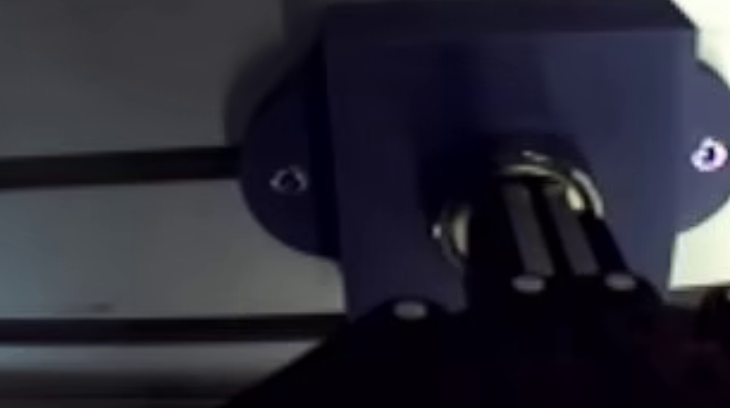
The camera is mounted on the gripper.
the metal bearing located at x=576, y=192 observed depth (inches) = 6.9
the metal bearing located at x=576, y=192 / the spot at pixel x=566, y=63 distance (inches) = 1.0
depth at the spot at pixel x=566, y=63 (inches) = 6.9
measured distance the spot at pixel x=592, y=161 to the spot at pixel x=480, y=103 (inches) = 1.1
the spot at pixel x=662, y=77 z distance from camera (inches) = 7.0
